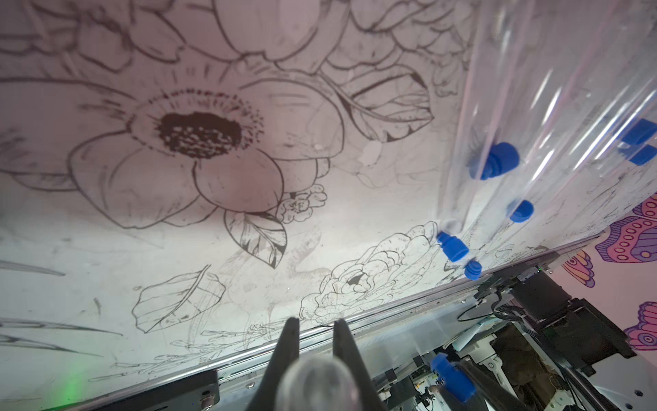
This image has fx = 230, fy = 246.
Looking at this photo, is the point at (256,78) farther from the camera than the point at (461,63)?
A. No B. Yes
A
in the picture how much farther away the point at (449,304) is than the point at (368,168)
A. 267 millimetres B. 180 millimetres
A
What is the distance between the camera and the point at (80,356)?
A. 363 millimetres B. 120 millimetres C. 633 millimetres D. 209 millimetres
B
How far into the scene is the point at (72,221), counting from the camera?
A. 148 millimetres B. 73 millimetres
B
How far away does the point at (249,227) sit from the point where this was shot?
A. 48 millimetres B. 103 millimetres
B
